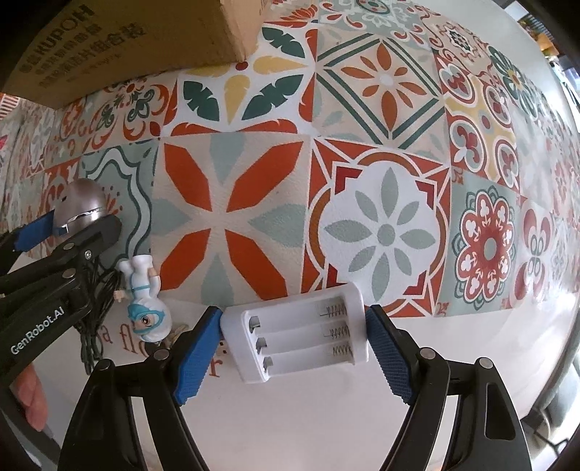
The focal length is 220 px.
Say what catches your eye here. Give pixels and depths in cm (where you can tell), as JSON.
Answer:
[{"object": "silver case", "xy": [80, 207]}, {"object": "white battery holder", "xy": [301, 341], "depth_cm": 11.5}]

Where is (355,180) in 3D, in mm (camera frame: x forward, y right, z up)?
(110, 32, 36)

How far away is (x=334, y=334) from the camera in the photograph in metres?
0.112

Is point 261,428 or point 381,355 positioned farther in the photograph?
point 261,428

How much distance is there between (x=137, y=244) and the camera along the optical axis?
0.115m

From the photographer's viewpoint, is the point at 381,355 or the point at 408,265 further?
the point at 408,265

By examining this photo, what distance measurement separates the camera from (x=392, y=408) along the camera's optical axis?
0.435 ft

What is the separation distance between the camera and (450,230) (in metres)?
0.113

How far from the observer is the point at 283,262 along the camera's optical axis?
4.57 inches

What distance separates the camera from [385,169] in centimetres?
10.9

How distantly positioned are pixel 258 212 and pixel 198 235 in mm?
36

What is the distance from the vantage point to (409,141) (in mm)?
106

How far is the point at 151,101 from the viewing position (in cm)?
10.2

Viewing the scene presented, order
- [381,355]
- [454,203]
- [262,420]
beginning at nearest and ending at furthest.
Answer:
[381,355], [454,203], [262,420]

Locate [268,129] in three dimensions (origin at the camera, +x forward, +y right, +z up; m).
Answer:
(0.106, -0.013, 0.064)

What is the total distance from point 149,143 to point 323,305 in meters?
0.141

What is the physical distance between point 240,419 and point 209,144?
193 mm

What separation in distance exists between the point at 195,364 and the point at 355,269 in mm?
91
